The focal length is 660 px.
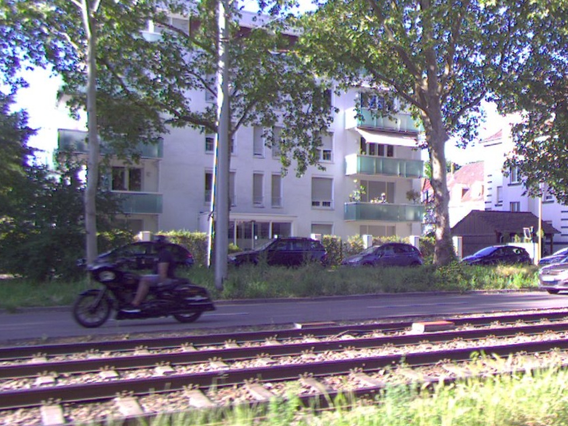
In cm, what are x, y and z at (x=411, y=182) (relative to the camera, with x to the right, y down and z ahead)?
(894, -210, 4558)

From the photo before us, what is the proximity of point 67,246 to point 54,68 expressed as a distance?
6.18 metres

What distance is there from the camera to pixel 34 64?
2751 cm

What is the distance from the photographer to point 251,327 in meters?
11.5

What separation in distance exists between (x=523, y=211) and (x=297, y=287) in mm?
37656

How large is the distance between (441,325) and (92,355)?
5.50 m

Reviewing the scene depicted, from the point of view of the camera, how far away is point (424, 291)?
66.9 ft

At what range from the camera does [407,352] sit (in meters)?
9.10

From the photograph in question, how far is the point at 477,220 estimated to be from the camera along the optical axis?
49.6 meters

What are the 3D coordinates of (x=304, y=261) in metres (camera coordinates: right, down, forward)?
(0.71, 1.51, 22.06)

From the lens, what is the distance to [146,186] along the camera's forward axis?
3941 cm

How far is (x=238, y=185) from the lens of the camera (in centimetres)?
4122

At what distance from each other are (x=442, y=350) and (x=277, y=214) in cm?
3088

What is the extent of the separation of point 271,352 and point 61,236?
13610 millimetres

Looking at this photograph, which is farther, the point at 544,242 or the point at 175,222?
the point at 544,242

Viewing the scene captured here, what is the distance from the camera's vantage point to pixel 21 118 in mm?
36961

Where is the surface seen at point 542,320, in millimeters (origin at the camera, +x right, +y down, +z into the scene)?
(5136, 2069, 12473)

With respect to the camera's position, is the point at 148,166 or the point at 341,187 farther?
the point at 341,187

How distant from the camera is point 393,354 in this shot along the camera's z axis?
9.03 m

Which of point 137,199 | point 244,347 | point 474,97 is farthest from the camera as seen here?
point 137,199

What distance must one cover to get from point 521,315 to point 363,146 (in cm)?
3245

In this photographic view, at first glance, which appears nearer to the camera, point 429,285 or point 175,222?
point 429,285

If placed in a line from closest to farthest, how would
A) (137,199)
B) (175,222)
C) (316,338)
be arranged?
(316,338) → (137,199) → (175,222)
